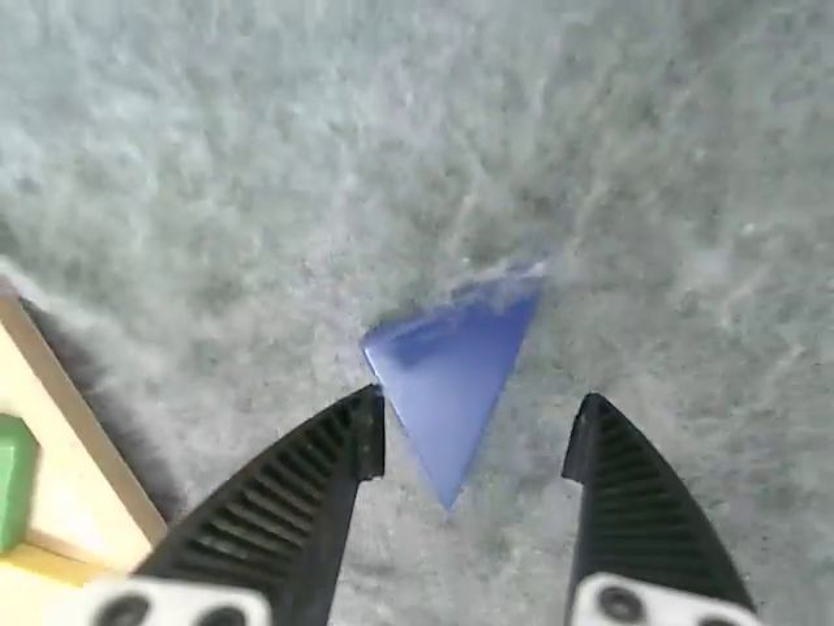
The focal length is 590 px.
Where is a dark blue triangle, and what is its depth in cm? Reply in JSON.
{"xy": [456, 372], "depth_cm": 13.8}
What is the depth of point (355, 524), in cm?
15.7
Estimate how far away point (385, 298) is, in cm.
14.0
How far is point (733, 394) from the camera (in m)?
0.141
